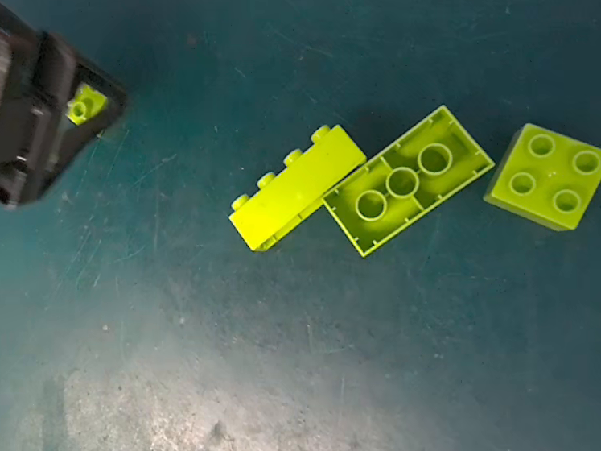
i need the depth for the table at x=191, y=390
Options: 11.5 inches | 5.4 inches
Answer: 11.5 inches
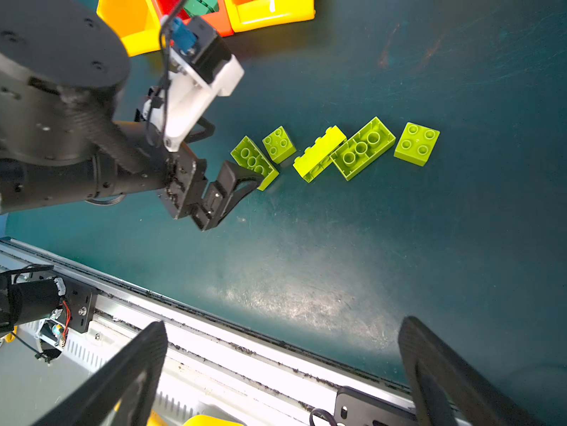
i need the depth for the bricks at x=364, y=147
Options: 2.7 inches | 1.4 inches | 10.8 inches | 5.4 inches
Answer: 10.8 inches
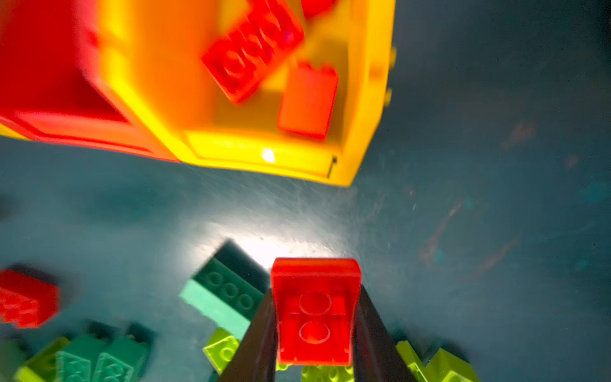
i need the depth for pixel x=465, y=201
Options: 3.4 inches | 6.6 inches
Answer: 6.6 inches
